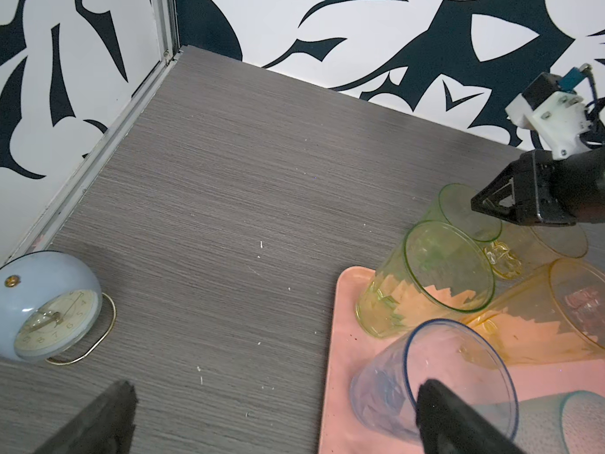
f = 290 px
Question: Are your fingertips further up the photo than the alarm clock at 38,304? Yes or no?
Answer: No.

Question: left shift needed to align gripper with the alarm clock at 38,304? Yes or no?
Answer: Yes.

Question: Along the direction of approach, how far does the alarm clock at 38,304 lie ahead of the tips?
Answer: Approximately 5.1 in.

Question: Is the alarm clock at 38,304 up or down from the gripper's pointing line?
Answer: Down.

